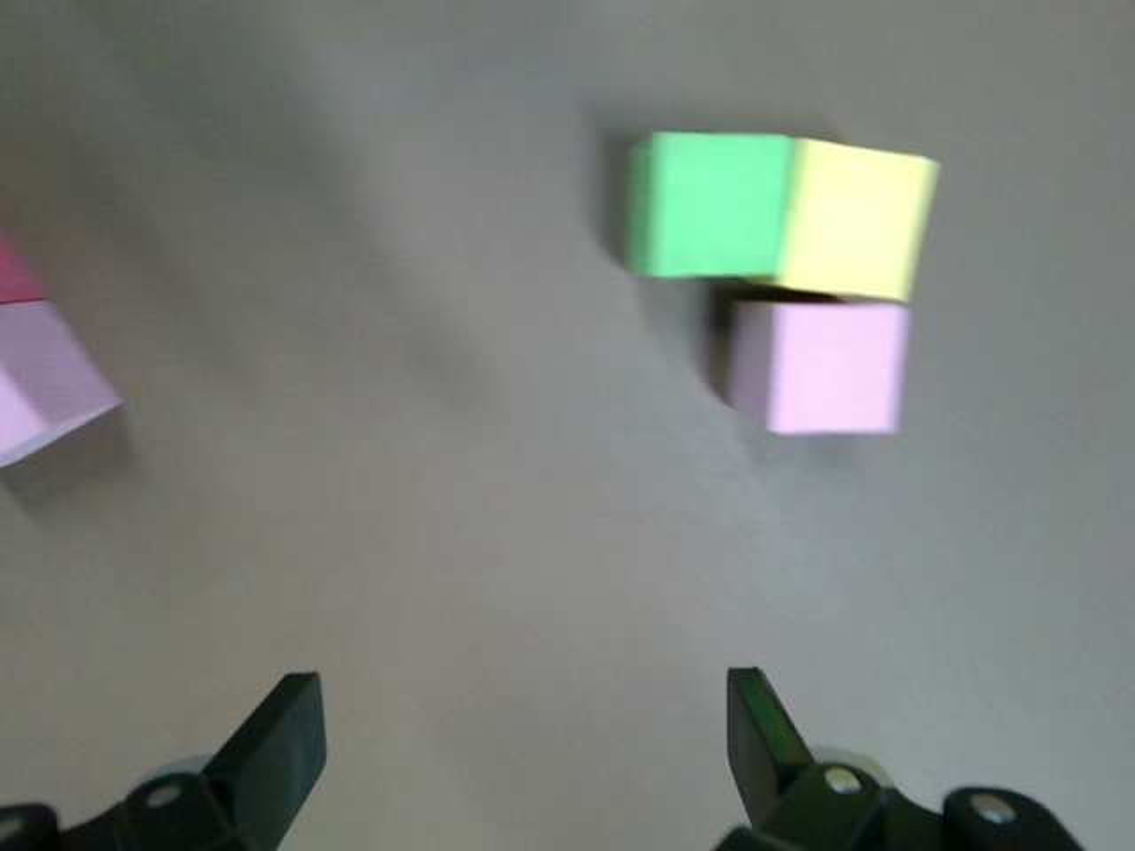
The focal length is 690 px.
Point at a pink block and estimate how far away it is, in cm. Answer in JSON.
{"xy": [818, 367], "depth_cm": 31.6}
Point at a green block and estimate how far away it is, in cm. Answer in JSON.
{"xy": [706, 190], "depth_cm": 29.5}
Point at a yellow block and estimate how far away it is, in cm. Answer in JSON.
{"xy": [861, 199], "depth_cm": 30.3}
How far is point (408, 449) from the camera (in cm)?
36.9
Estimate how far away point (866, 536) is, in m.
0.405
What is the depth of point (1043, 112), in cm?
35.6
